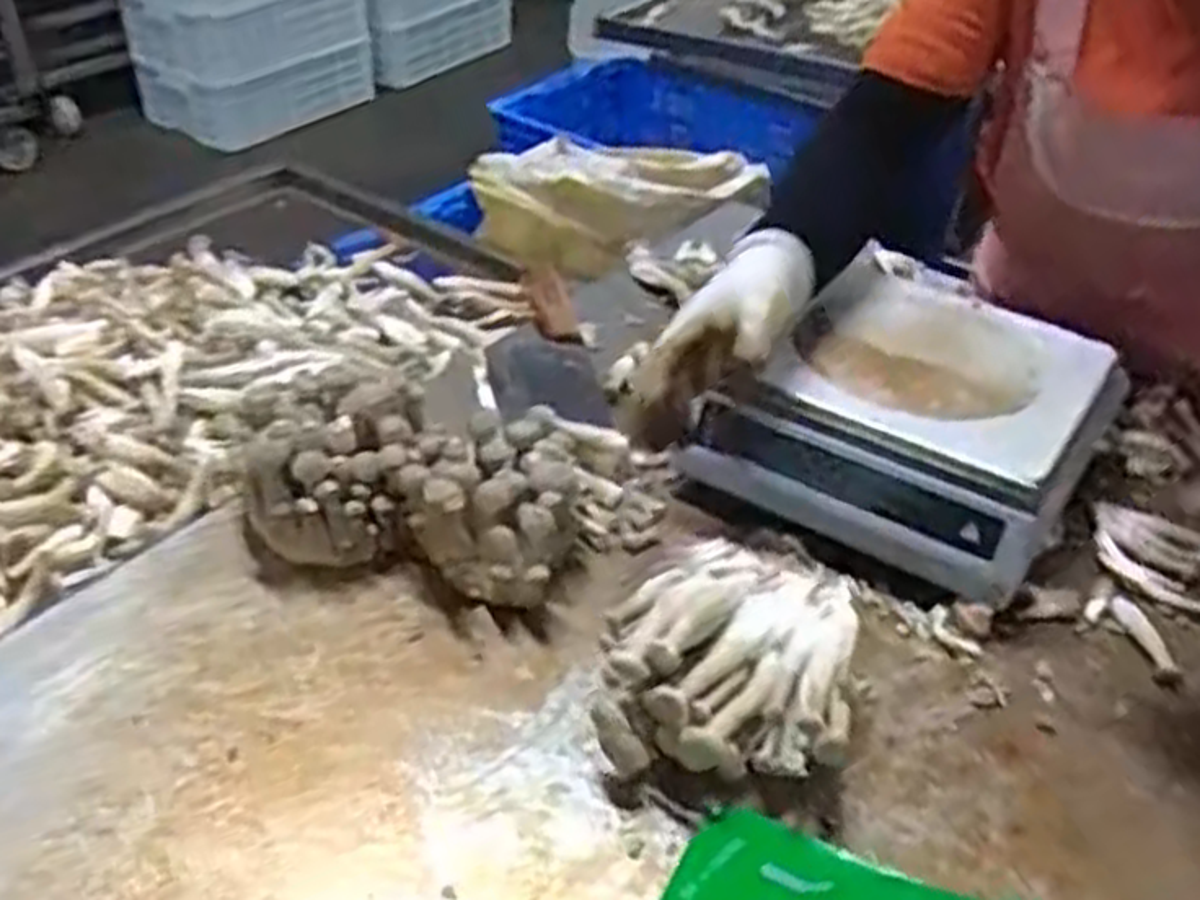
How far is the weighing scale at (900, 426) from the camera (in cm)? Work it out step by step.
Endpoints: (707, 396), (1047, 546)
True span ≈ 28.0 cm
Span in the image = √((1047 - 707)² + (546 - 396)²) = 372 px
Focal length ≈ 1160 px
Distance = focal length × true span / span in the image = 1160 × 28.0 / 372 = 87.3 cm
